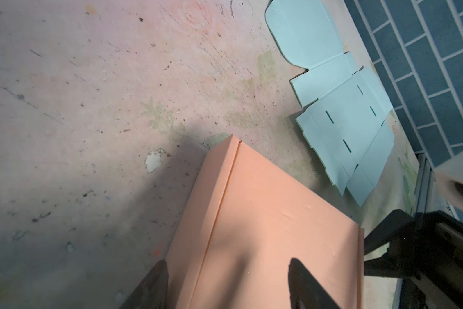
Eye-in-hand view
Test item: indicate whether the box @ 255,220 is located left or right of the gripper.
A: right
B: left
A
